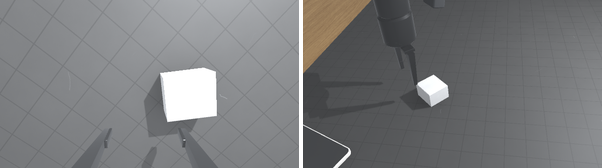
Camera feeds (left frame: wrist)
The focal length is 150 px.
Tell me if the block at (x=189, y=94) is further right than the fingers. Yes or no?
yes
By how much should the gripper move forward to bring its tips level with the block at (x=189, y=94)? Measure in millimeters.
Still 8 millimeters.
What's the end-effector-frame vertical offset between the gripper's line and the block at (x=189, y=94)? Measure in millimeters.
Nudge it 33 millimeters up.
